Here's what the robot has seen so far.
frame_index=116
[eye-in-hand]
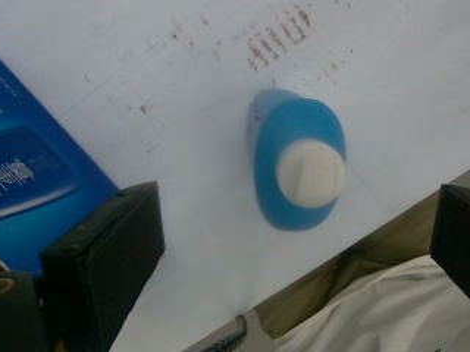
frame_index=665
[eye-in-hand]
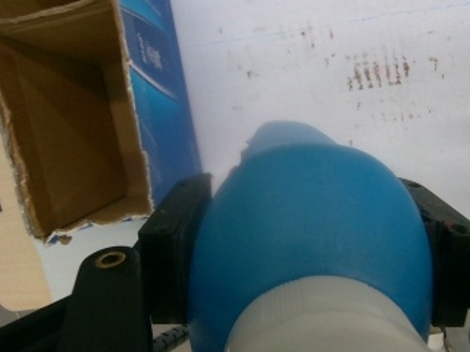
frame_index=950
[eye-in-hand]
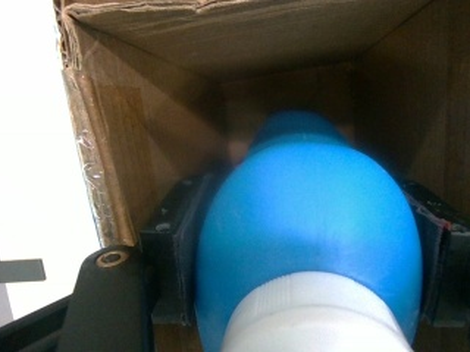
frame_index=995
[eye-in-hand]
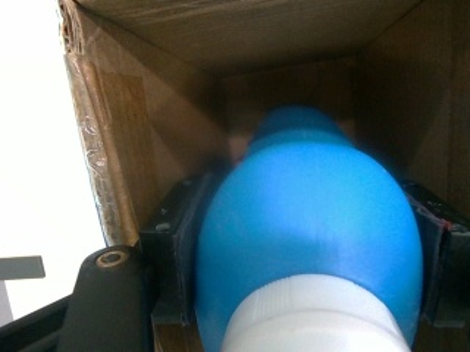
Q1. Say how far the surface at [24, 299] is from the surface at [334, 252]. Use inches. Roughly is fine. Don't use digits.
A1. Fourteen inches

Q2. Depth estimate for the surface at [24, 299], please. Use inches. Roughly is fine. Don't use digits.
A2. Twelve inches

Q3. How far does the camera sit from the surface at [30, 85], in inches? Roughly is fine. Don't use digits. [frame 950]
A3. Eleven inches

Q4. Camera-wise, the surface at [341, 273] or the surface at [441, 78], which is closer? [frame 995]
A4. The surface at [341, 273]

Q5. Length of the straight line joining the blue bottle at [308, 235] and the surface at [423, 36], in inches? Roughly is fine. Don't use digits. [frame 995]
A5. Three inches

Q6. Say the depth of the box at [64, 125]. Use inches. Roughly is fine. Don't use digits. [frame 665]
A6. Twelve inches

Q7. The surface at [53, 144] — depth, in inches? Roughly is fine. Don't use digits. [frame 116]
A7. Twelve inches

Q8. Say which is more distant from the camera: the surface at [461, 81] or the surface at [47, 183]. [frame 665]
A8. The surface at [461, 81]

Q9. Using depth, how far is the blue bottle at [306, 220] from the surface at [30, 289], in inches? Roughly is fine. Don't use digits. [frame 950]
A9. Thirteen inches

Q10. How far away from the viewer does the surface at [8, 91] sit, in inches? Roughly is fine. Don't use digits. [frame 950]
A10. Eleven inches

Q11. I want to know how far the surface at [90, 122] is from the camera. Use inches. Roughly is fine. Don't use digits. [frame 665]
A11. Thirteen inches

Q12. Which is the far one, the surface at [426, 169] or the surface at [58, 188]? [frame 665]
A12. The surface at [426, 169]

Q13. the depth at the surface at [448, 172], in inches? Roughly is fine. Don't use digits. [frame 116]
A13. Fourteen inches

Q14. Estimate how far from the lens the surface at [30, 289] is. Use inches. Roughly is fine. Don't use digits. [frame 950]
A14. Twelve inches

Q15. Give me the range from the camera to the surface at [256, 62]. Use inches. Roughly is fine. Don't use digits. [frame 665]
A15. Fourteen inches

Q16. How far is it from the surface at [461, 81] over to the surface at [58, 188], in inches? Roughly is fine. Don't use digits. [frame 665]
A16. Seventeen inches

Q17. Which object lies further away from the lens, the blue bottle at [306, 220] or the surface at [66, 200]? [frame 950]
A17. The surface at [66, 200]

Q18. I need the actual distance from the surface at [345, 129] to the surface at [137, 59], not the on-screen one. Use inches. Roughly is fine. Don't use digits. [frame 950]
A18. Seven inches

